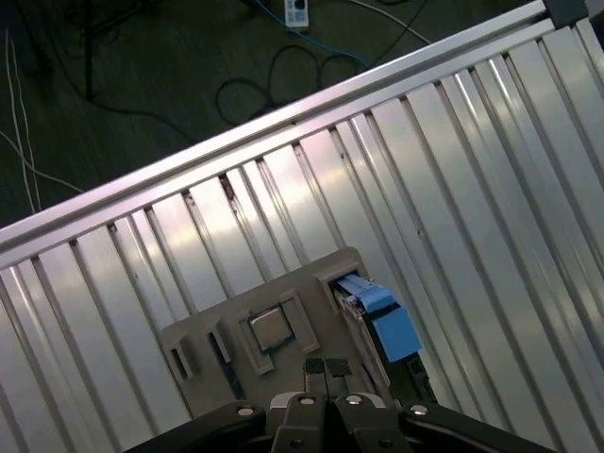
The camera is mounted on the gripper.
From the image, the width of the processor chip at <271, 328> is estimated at 3 cm.
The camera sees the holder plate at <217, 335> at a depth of 33 cm.
